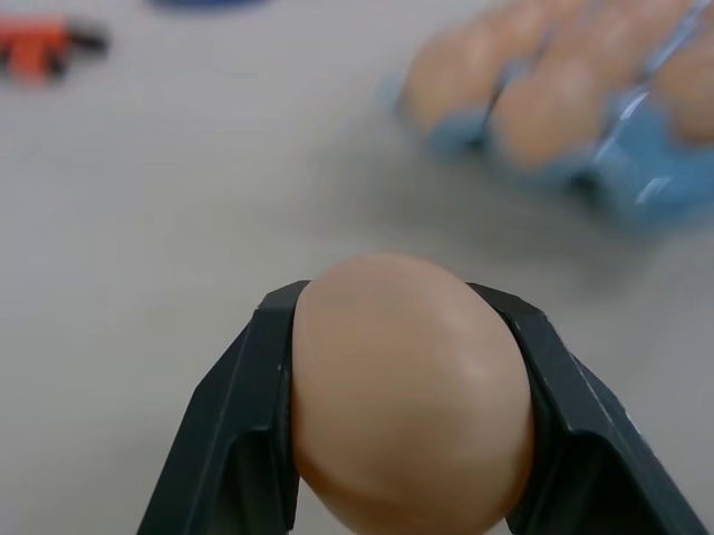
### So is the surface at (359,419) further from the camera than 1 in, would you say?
Yes

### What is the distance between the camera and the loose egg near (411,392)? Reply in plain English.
Relative to the camera, the loose egg near (411,392) sits at a depth of 2.3 in.

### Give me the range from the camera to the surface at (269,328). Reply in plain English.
From the lens, the surface at (269,328) is about 2.7 in away.

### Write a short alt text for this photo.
Gripper holding a brown egg

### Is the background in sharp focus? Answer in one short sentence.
No, the background is blurry.

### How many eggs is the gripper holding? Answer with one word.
One

